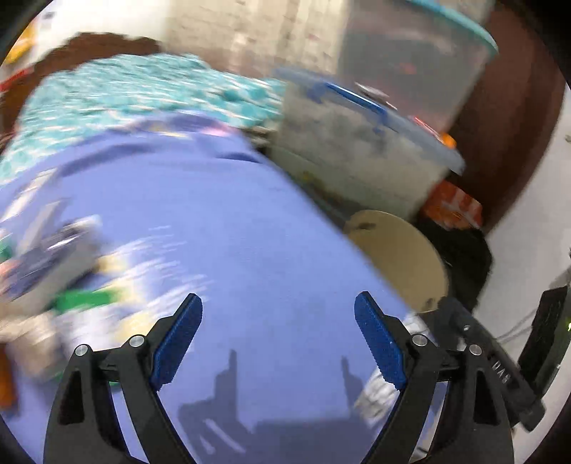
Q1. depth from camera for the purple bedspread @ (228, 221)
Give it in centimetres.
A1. The camera is 26.2 cm from the purple bedspread @ (228, 221).

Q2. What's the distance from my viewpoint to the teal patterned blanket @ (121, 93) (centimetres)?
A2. Close to 65.5 cm.

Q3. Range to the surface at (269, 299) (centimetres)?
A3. Roughly 20.6 cm.

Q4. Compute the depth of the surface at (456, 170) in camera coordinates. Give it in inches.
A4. It's about 11.4 in away.

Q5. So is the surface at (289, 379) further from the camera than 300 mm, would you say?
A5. no

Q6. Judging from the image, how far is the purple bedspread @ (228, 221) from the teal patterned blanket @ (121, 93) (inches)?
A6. 41.1 in or so.

